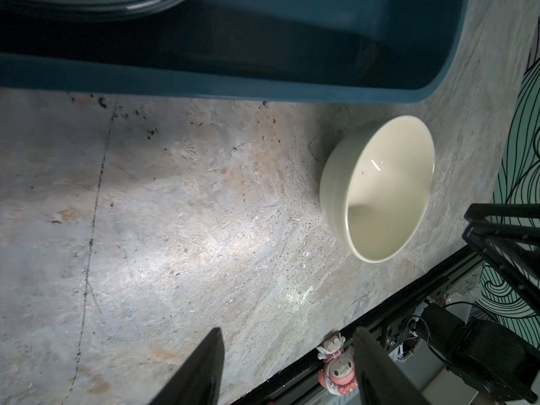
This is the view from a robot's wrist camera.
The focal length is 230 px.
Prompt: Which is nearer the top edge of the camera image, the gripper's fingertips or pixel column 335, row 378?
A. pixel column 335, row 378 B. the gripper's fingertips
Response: B

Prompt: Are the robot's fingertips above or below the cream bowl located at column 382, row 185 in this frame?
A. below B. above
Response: A

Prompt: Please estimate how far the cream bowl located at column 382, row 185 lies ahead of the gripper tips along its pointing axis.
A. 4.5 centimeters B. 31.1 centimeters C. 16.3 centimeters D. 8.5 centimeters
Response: C

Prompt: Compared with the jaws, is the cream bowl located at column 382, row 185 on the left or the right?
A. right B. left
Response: A

